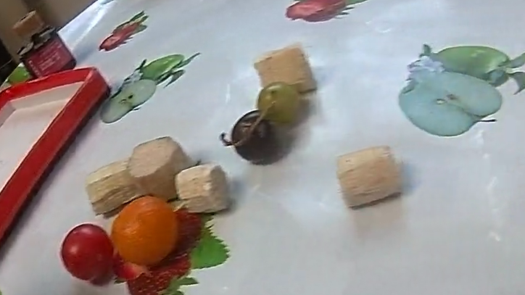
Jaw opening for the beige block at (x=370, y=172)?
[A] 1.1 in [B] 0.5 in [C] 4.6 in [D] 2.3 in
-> A
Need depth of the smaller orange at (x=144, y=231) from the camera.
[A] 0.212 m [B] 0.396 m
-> A
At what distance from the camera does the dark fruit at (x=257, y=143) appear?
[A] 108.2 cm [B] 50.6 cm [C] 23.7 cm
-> C
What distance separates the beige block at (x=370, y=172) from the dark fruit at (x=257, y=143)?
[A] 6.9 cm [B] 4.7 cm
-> A
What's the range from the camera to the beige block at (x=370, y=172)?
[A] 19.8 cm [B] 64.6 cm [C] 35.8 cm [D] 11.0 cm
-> A
